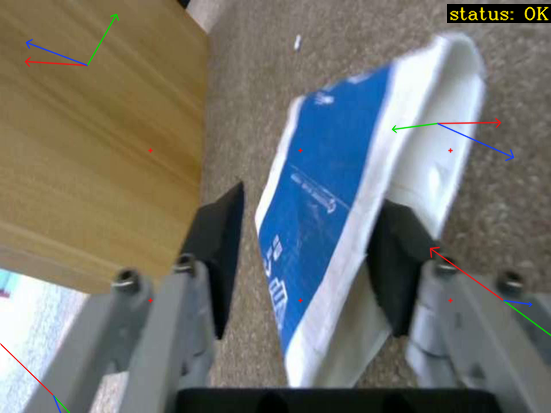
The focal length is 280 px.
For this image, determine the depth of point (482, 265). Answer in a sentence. The depth of point (482, 265) is 11.3 centimetres.
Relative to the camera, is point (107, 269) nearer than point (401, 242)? No
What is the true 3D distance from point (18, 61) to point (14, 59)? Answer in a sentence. Going straight from point (18, 61) to point (14, 59) covers 0.3 centimetres.
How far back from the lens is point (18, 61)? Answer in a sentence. The depth of point (18, 61) is 25.7 centimetres.
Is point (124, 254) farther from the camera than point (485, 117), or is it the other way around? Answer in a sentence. Between point (124, 254) and point (485, 117), the one lying at greater depth is point (124, 254).
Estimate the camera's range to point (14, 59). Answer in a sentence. From the viewpoint of this photo, point (14, 59) is 25.5 centimetres away.
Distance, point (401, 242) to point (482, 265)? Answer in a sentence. The distance of point (401, 242) from point (482, 265) is about 4.8 centimetres.
